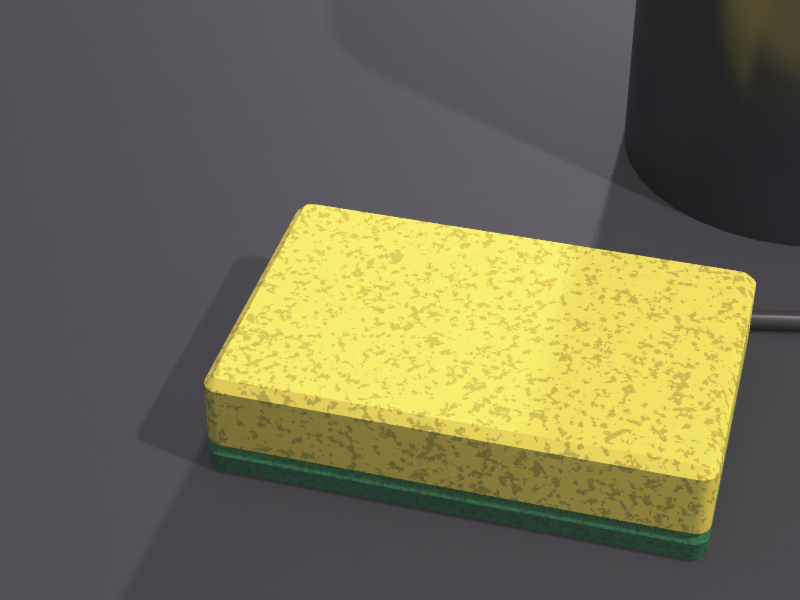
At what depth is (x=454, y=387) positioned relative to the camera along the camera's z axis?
14.61 inches

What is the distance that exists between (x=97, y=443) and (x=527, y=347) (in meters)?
0.093

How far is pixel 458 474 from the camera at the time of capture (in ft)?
1.209

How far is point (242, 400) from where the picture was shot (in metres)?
0.372

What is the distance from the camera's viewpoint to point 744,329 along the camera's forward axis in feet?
1.273

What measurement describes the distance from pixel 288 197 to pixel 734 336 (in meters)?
0.131

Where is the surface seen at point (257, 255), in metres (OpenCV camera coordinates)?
(-0.034, -0.011, 0.447)

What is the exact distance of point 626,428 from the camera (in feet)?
1.186

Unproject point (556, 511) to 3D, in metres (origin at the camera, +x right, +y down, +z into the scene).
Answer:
(0.031, 0.042, 0.369)

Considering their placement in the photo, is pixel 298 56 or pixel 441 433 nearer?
pixel 441 433

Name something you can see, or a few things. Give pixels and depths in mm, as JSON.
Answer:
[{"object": "sponge", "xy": [487, 378], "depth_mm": 373}]

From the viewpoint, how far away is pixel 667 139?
17.92 inches

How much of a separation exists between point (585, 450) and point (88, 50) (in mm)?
229

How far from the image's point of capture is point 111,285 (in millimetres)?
437

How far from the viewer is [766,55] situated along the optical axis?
16.63 inches

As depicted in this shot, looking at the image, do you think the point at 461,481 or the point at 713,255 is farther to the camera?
the point at 713,255

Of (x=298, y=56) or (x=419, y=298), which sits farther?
(x=298, y=56)

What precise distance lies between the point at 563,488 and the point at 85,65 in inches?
8.65
